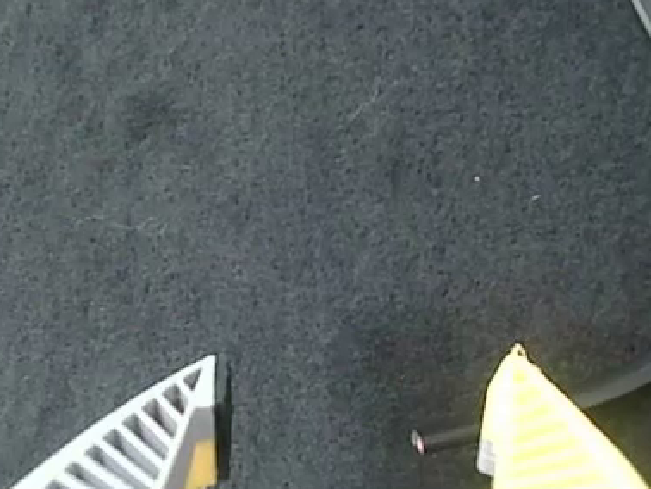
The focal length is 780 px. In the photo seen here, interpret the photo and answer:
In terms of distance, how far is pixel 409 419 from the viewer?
14.2cm

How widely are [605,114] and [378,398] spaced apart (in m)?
0.065

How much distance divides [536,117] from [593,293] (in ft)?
0.109

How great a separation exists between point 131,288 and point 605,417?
0.093m

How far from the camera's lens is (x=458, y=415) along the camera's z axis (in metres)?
0.140

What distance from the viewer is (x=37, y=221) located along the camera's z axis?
0.171 m

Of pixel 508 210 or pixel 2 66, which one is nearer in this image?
pixel 508 210

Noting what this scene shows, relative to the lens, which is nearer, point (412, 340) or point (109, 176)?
point (412, 340)

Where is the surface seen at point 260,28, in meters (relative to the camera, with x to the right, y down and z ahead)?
(-0.014, -0.045, 0.165)

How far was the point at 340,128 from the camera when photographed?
15.6 centimetres

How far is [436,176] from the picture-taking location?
149 mm

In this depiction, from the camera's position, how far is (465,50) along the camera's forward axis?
0.152 metres

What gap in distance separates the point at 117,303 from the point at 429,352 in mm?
66

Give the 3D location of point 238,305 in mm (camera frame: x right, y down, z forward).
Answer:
(-17, 12, 155)

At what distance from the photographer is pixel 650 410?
133 mm

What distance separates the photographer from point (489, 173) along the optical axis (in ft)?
0.482

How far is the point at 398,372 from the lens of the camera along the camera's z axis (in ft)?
0.474

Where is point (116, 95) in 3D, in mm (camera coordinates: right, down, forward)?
(-46, -33, 171)

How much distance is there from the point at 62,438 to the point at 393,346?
7.2 cm

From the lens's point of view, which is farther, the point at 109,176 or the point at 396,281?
the point at 109,176

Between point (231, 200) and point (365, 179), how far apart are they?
28 mm
